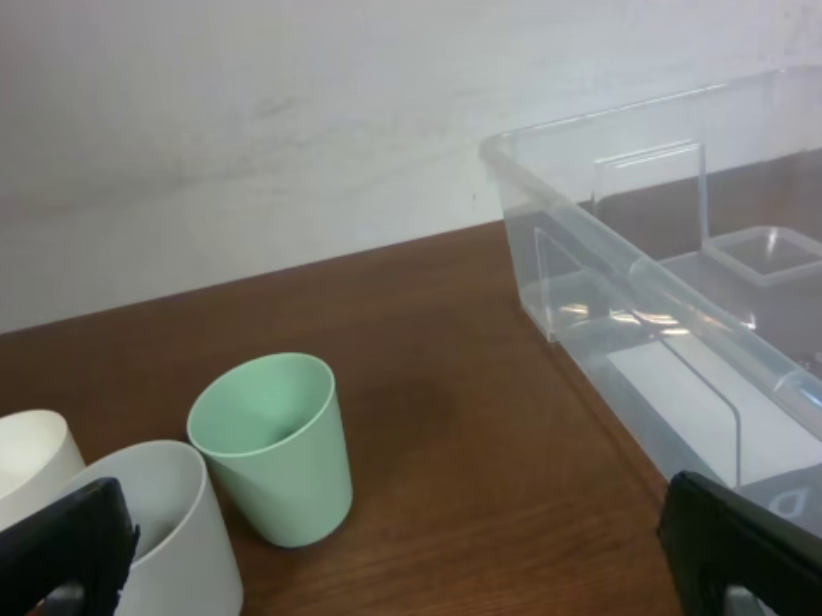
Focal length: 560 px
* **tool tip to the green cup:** 0.247 m
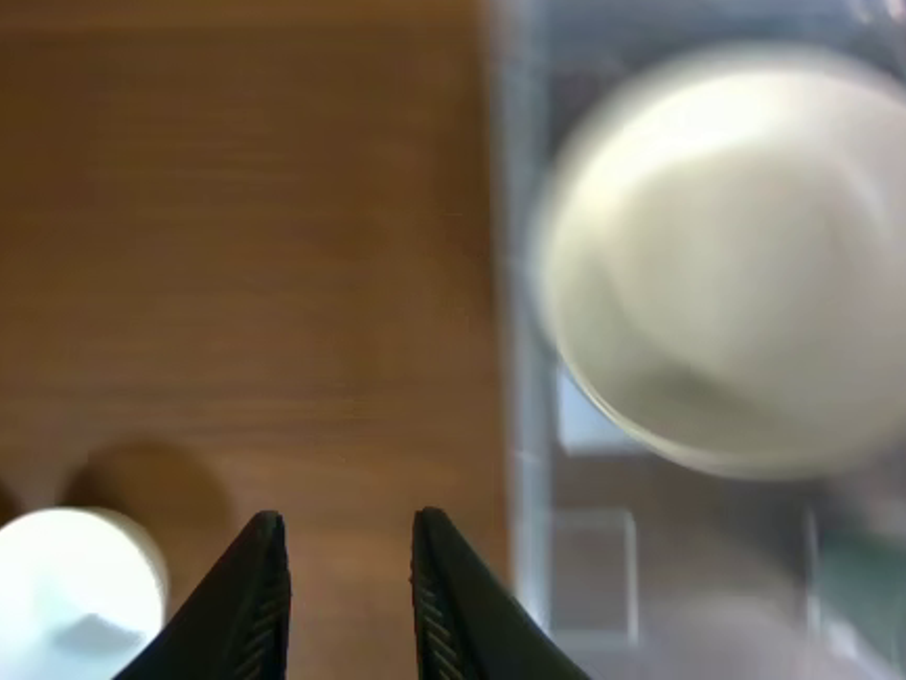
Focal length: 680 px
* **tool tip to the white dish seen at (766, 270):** 0.350 m
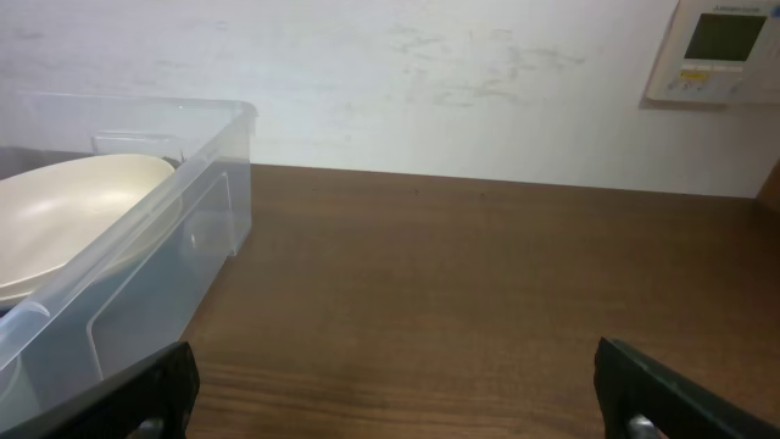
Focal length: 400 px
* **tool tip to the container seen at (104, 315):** 0.184 m
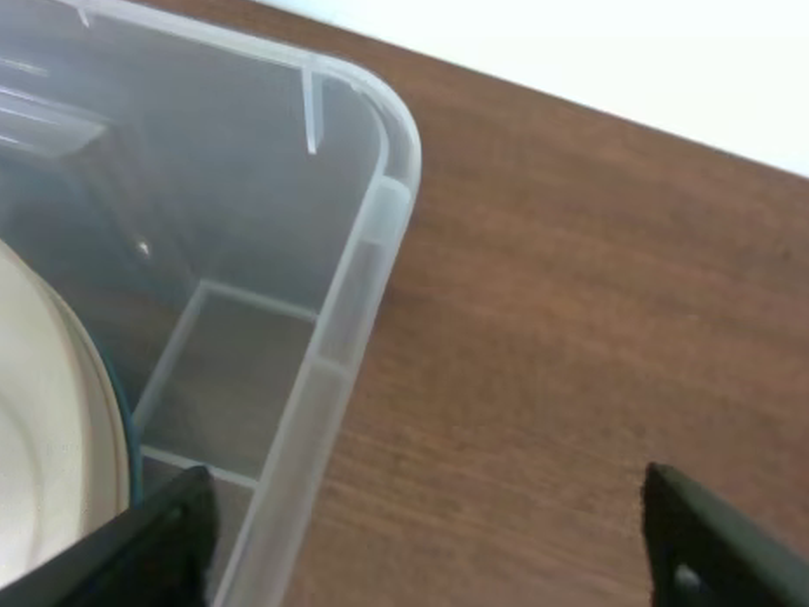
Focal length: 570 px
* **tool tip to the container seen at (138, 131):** 0.141 m
